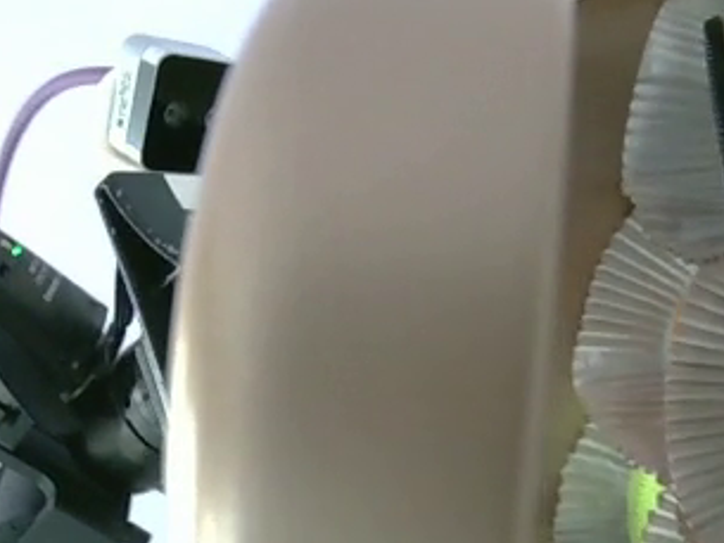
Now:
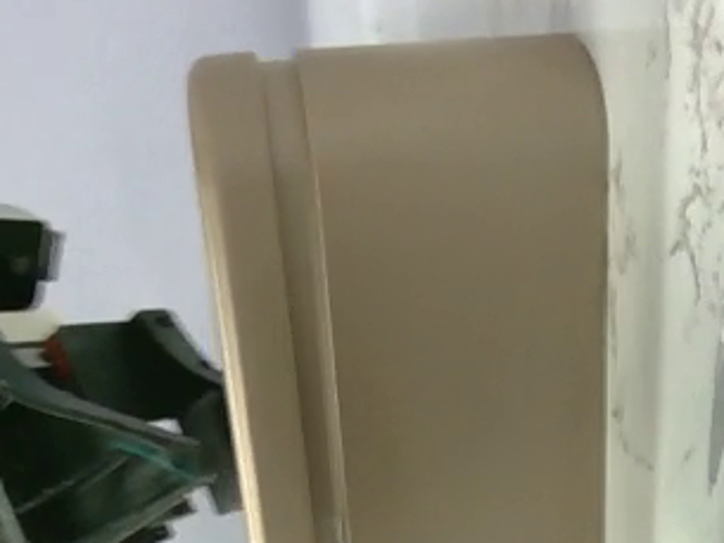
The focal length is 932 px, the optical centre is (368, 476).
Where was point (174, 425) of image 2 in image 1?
hidden
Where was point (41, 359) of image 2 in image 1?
hidden
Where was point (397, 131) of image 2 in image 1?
out of view
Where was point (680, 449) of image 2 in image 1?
out of view
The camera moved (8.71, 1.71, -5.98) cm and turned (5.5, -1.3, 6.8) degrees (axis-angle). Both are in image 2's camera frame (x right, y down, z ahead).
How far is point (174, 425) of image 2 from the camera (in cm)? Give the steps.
Same point in image 1: hidden, so can't triangulate
Depth: about 41.5 cm
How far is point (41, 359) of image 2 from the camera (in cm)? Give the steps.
Same point in image 1: hidden, so can't triangulate
Depth: about 38.8 cm
